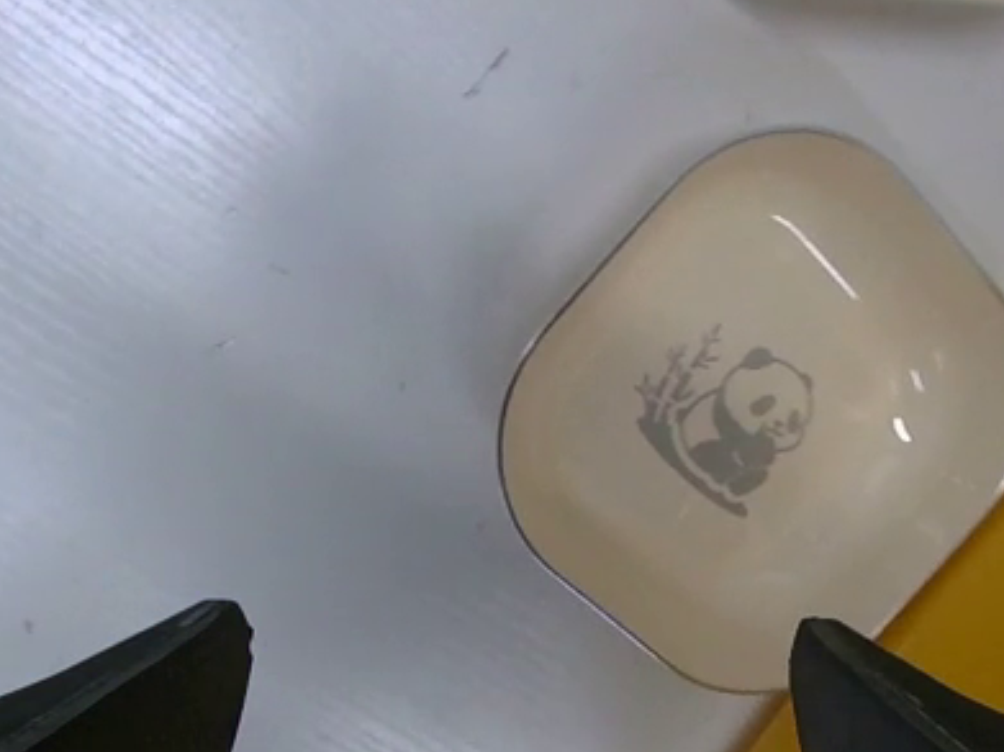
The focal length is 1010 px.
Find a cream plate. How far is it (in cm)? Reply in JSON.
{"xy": [763, 424], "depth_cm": 31.6}
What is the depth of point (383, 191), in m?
0.27
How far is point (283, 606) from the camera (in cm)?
29.9
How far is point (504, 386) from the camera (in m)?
0.29
